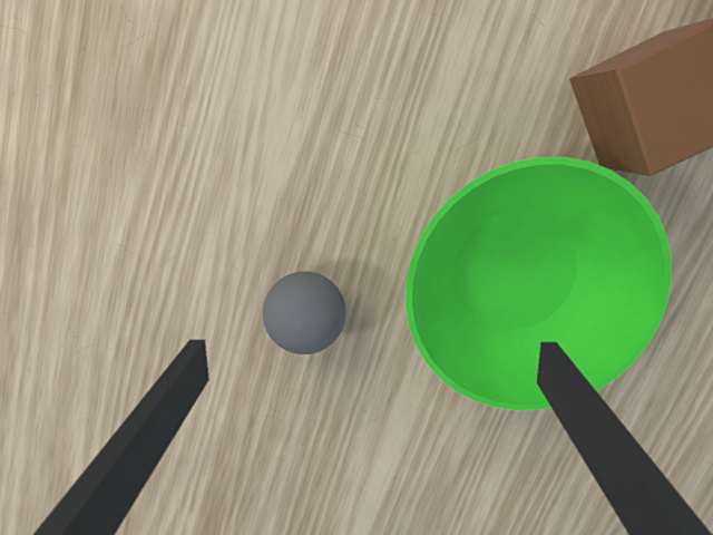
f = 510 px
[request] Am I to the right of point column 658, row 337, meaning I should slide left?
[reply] No
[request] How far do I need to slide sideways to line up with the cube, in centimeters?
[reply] 10.5 to the right
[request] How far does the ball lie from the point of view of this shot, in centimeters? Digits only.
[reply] 22.0
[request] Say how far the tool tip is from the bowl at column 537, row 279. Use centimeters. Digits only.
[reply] 13.8
